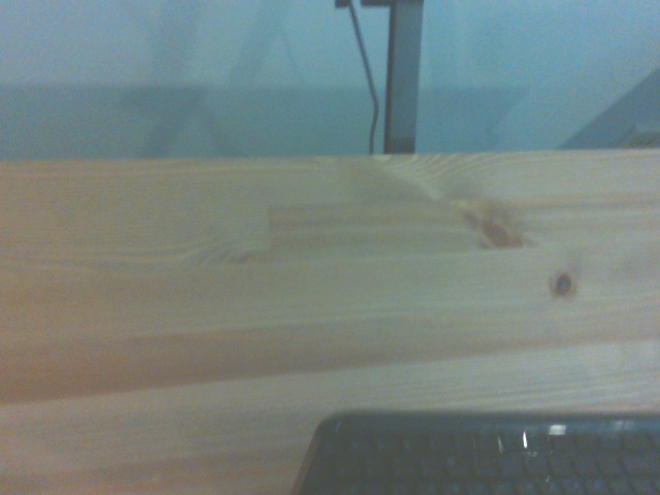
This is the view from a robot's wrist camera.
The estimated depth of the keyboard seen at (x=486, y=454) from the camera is 41.5 cm.
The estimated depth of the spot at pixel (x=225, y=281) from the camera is 44.3 cm.
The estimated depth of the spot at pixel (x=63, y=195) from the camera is 45.2 cm.
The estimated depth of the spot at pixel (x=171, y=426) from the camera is 39.5 cm.
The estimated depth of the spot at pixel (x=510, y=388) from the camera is 44.3 cm.
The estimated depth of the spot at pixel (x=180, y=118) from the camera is 91.2 cm.
